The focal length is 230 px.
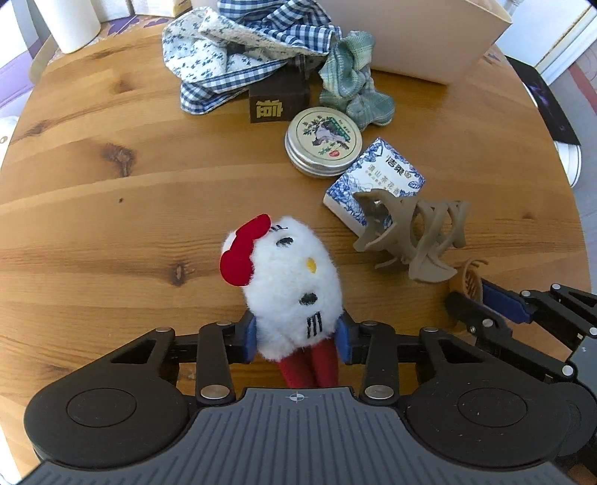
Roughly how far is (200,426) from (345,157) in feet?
0.545

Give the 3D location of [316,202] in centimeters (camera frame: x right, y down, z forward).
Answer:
(1.5, -3.2, 16.3)

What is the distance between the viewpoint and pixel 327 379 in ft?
0.369

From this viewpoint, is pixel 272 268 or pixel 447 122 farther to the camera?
pixel 447 122

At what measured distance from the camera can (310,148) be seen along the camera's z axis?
0.493 ft

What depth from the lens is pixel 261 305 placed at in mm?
106

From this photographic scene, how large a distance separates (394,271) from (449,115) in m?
0.230

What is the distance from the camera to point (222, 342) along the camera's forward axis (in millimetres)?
81

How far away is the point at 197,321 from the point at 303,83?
0.199 m

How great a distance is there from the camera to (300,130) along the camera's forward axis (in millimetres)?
152

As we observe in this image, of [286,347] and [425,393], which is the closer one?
[425,393]

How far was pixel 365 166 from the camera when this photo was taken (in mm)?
151

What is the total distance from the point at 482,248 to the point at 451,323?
0.277 ft

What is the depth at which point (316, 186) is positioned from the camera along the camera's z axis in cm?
16.4

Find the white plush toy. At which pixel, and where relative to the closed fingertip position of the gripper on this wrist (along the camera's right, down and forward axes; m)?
[287,287], offset (-0.003, -0.016, -0.026)

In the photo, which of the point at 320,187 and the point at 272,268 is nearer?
the point at 272,268

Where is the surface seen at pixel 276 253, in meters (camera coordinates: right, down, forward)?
(-0.009, 0.003, 0.108)

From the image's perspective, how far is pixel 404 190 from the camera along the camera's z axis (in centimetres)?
15.0
